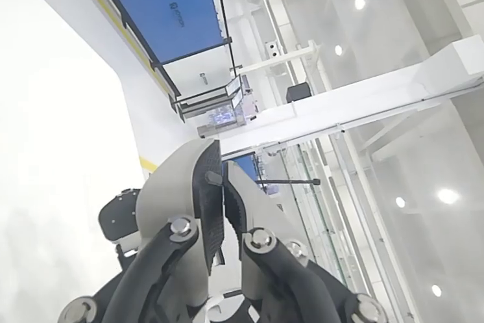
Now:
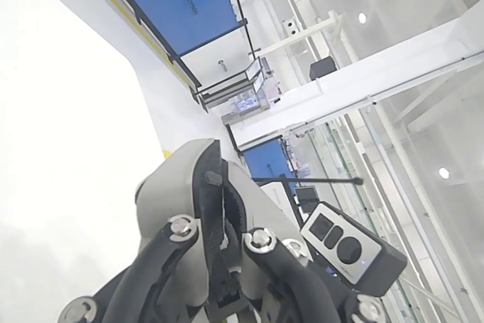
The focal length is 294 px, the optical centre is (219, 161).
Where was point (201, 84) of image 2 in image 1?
[181, 94]
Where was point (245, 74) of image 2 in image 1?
[225, 89]
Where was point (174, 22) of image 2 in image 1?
[160, 31]
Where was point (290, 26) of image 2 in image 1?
[272, 48]
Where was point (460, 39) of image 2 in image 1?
[421, 82]
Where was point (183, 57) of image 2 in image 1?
[165, 65]
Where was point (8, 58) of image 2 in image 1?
[9, 72]
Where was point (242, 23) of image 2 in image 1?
[227, 41]
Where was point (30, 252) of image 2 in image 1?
[16, 257]
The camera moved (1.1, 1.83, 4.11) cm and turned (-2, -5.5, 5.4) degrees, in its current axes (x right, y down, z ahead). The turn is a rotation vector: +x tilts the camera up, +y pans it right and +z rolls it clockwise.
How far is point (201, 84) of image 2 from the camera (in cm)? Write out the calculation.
Same point in image 1: (181, 94)
Lens distortion: small
Without the rotation = (181, 94) rotated by (2, 5.5, -5.4) degrees = (203, 86)
Disparity in x = 203 − 201 = 2 px, too small to triangulate
Estimated depth ≈ 424.9 cm
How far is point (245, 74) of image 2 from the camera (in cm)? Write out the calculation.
Same point in image 1: (225, 89)
Lens distortion: small
Without the rotation = (225, 89) rotated by (2, 5.5, -5.4) degrees = (246, 76)
Disparity in y = 76 − 74 = 2 px, too small to triangulate
Estimated depth ≈ 399.2 cm
